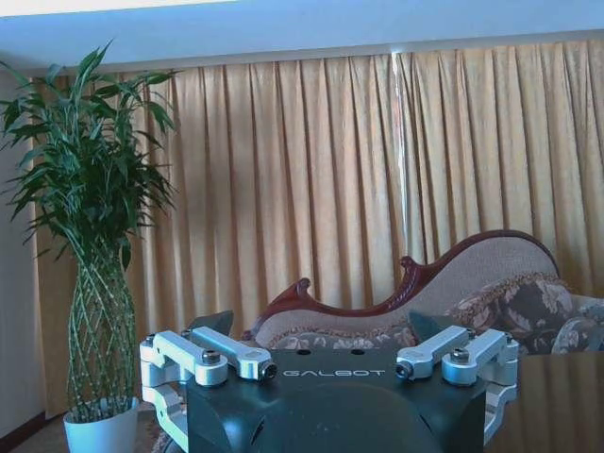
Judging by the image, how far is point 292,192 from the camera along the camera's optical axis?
2.559 m

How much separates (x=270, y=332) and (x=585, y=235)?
88.99 inches

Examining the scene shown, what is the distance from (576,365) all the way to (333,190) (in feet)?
6.353

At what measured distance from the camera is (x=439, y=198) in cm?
257.6

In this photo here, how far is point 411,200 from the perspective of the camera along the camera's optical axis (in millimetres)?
2537

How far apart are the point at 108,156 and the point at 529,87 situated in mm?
2745

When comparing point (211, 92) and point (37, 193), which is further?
point (211, 92)

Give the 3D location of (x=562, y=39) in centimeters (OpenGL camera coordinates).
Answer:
(181.0, 134.4, -258.3)

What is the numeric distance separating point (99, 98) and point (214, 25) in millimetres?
720

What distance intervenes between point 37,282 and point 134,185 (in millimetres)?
1292

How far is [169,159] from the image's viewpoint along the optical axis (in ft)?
8.405

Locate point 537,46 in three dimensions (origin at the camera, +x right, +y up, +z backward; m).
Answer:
(1.661, 1.309, -2.616)

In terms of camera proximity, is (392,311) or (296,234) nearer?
(392,311)

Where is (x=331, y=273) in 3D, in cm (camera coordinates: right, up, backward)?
(19.3, -28.4, -252.2)

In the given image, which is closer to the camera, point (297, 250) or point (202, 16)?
point (202, 16)

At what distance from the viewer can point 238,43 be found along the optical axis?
2189 mm

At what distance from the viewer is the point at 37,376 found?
245.7cm

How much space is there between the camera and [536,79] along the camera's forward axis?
2604mm

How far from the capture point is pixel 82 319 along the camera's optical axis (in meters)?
1.792

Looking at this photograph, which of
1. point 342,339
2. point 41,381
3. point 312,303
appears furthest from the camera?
point 41,381

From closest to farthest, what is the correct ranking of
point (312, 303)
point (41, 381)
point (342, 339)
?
1. point (342, 339)
2. point (312, 303)
3. point (41, 381)

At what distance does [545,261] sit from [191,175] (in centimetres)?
220.9

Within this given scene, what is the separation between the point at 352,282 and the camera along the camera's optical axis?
2539 mm
